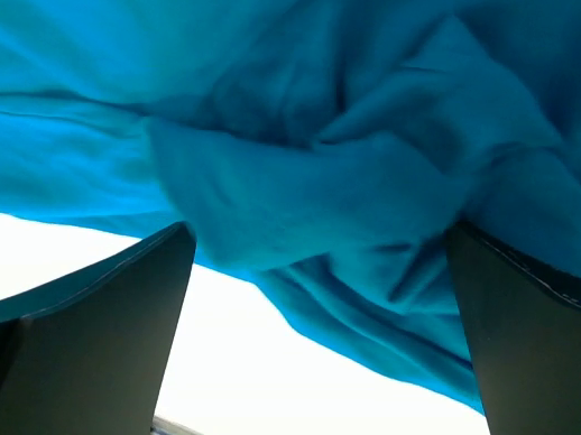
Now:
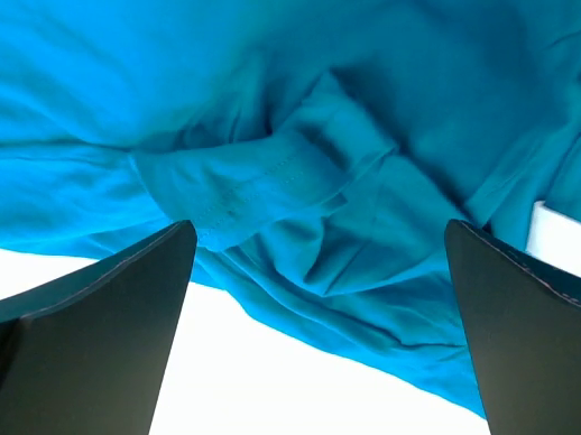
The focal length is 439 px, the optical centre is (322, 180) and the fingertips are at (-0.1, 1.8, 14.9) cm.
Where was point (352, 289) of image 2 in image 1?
[437, 309]
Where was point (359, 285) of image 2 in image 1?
[447, 305]
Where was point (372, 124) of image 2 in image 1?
[515, 103]
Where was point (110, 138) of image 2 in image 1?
[117, 94]
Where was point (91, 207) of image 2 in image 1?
[94, 184]
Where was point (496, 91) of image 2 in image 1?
out of view
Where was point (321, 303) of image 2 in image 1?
[390, 321]
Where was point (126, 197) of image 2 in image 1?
[138, 177]
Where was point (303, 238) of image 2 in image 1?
[388, 248]
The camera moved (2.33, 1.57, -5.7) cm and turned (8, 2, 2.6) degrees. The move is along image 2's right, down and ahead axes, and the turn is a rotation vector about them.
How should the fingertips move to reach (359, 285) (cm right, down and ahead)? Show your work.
Same point in image 1: (447, 305)
Lens distortion: small
Corrected for the turn = (447, 305) rotated by (-8, -2, -2.6) degrees = (444, 367)
Parallax in x = 444 - 359 = 85 px
Pixels from centre = 444 - 322 = 122 px
Depth = (focal length × move right - pixels from centre × move ahead) / parallax = (439 × 2.33 - 122 × (-5.7)) / 85 = (1022.87 - (-695.4)) / 85 = 1718.27 / 85 = 20.2 cm
Right of the camera = (x - centre x) × depth / focal length = (359 - 322) × 20.2 / 439 = 1.7 cm
Down from the camera = (y - centre y) × depth / focal length = (285 - 180) × 20.2 / 439 = 4.8 cm
From the fingertips = (right, down, depth) - fingertips = (1.7, 4.8, 20.2) - (-0.1, 1.8, 14.9) = (1.8, 3.0, 5.3) cm
Between the fingers? no
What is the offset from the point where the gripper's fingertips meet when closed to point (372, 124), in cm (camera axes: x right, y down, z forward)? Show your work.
Same point in image 1: (515, 103)
Lens distortion: small
Corrected for the turn = (515, 103) rotated by (-8, -2, -2.6) degrees = (492, 158)
Parallax in x = 492 - 372 = 120 px
Pixels from centre = 492 - 322 = 170 px
Depth = (focal length × move right - pixels from centre × move ahead) / parallax = (439 × 2.33 - 170 × (-5.7)) / 120 = (1022.87 - (-969)) / 120 = 1991.87 / 120 = 16.6 cm
Right of the camera = (x - centre x) × depth / focal length = (372 - 322) × 16.6 / 439 = 1.9 cm
Down from the camera = (y - centre y) × depth / focal length = (124 - 180) × 16.6 / 439 = -2.1 cm
From the fingertips = (right, down, depth) - fingertips = (1.9, -2.1, 16.6) - (-0.1, 1.8, 14.9) = (2.0, -3.9, 1.7) cm
Between the fingers? no
